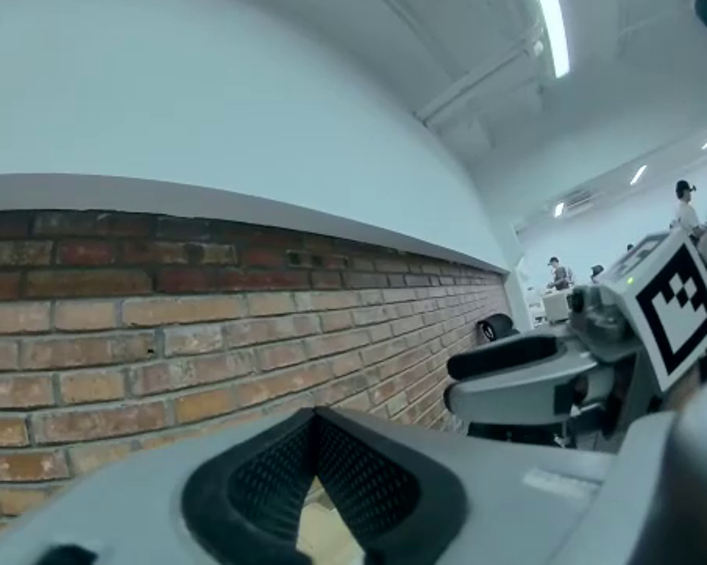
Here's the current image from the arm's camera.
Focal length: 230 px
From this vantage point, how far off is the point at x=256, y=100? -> 476 mm
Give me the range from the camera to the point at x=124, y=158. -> 224 mm
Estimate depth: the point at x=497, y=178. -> 2940 mm
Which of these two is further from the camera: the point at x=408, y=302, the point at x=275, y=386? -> The point at x=408, y=302
